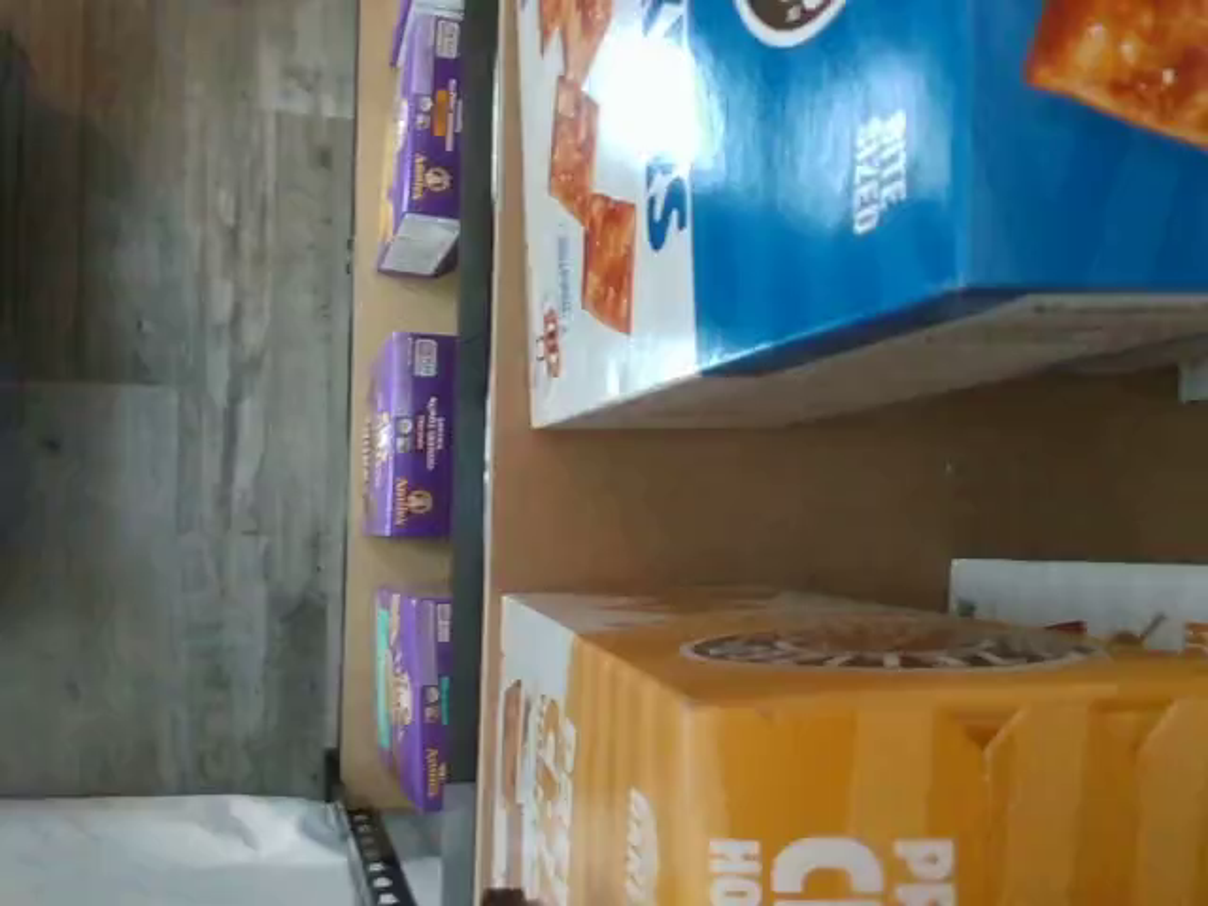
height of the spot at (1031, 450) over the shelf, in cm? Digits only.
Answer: 0.0
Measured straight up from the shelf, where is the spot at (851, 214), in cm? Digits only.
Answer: 18.8
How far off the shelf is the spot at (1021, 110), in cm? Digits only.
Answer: 21.4
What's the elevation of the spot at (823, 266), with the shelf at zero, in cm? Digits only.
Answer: 18.0
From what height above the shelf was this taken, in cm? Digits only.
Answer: 31.6
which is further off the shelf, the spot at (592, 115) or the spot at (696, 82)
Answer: spot at (696, 82)
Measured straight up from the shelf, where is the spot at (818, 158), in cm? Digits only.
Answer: 17.9
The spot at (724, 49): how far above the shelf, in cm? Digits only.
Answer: 14.9
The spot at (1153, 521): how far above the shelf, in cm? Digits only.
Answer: 0.0
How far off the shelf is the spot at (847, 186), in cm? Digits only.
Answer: 18.6
